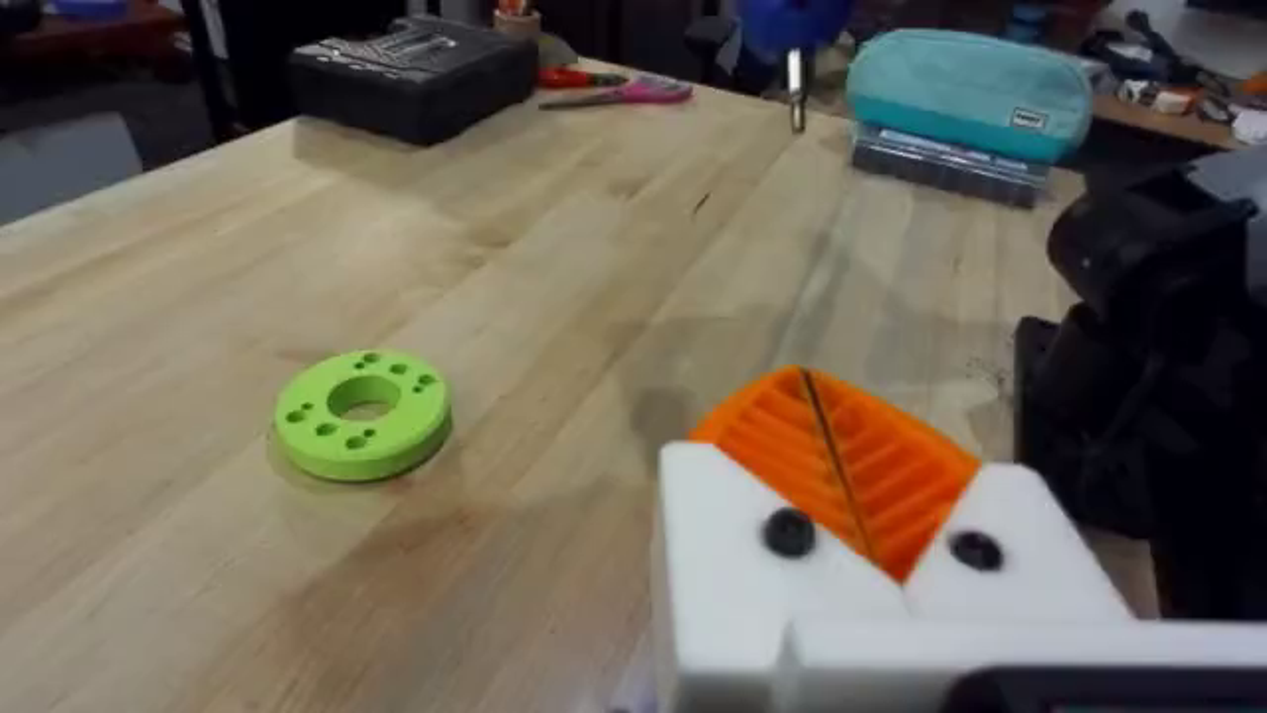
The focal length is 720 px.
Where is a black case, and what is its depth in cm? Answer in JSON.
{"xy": [412, 76], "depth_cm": 68.0}
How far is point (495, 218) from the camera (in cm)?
60.5
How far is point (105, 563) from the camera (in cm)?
31.7
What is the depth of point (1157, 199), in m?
0.367
